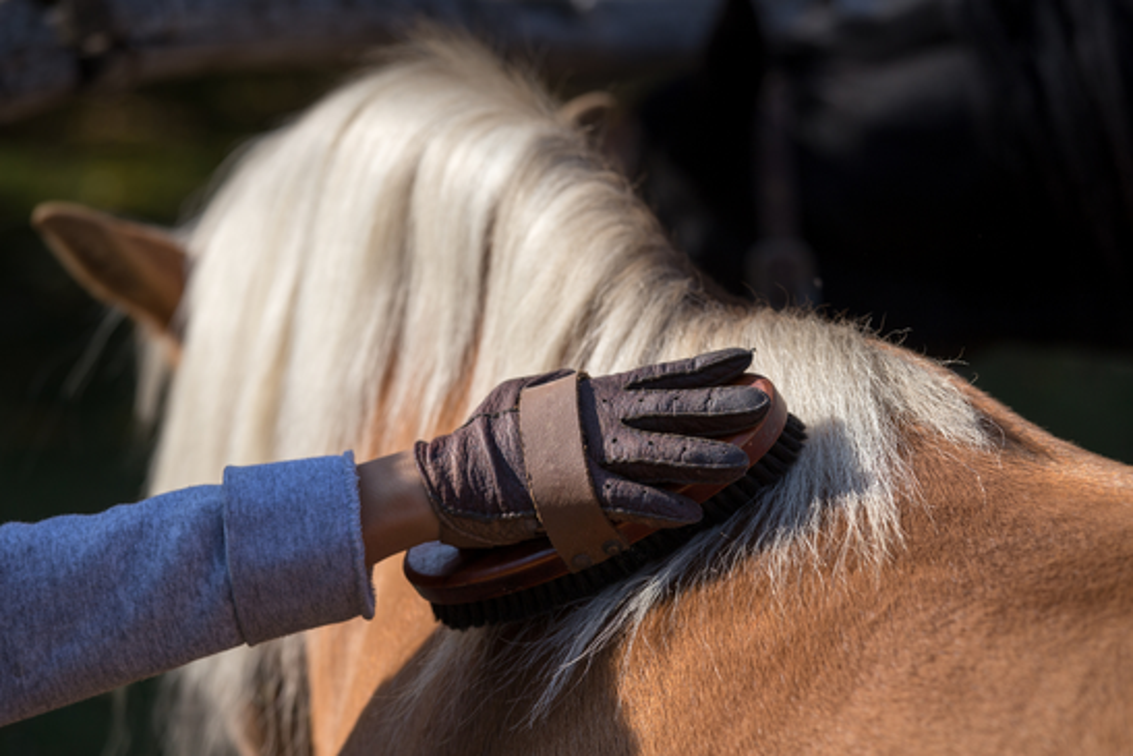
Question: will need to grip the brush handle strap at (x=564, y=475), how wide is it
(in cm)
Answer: 2.9 cm.

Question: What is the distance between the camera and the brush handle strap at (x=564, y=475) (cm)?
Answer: 54.5 cm.

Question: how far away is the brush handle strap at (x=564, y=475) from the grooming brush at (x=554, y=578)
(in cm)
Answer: 7.0 cm.

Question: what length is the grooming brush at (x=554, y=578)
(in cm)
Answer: 19.9 cm.

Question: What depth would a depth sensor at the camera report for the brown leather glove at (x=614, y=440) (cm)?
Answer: 54.9 cm.

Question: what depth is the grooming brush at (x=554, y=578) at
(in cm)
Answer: 58.8 cm.

